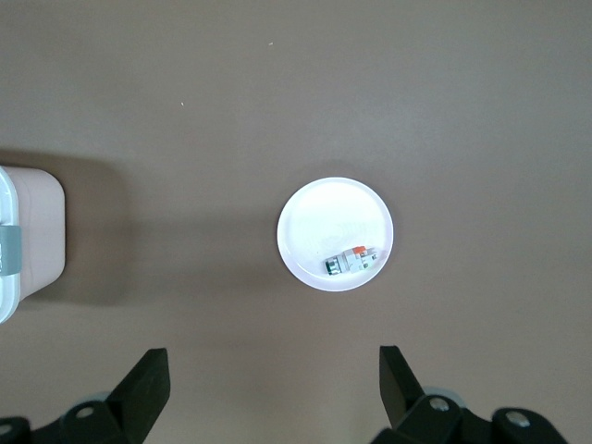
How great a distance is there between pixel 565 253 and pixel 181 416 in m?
0.721

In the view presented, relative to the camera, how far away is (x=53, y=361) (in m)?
0.645

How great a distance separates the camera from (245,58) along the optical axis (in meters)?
0.553

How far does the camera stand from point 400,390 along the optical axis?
0.118 m

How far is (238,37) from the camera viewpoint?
1.802 feet

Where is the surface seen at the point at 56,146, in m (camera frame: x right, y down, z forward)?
(-0.399, -0.127, 0.586)

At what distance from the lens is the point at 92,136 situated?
58.2cm

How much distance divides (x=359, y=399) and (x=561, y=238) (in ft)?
1.416

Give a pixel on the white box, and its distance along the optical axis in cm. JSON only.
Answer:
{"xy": [29, 231], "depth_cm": 49.6}

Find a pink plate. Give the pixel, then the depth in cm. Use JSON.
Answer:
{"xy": [324, 218], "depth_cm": 58.1}

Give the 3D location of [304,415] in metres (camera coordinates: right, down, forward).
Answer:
(0.012, 0.346, 0.640)

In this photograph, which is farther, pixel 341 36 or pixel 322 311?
pixel 322 311

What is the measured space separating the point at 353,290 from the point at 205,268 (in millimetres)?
253

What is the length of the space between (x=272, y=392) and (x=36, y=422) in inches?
17.72

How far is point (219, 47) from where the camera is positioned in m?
0.553

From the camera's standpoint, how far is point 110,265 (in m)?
0.613

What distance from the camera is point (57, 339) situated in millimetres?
638

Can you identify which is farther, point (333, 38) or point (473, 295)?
point (473, 295)
